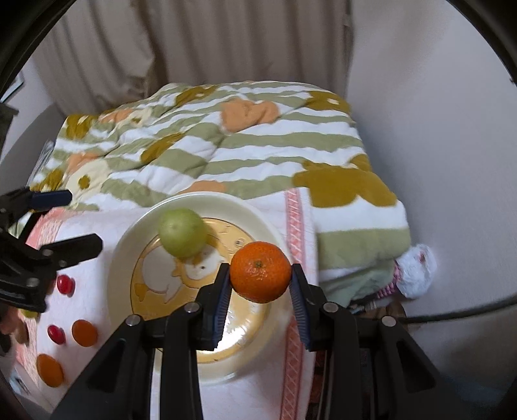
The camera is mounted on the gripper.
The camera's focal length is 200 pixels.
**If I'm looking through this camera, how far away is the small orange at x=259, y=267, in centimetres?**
Around 10.3 cm.

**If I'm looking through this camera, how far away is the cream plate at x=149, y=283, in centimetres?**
Around 19.4 cm.

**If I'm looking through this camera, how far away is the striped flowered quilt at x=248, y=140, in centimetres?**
Around 62.5 cm.

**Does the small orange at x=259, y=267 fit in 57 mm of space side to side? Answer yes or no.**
Yes.

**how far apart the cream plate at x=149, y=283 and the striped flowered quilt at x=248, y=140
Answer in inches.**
Around 21.8 in.

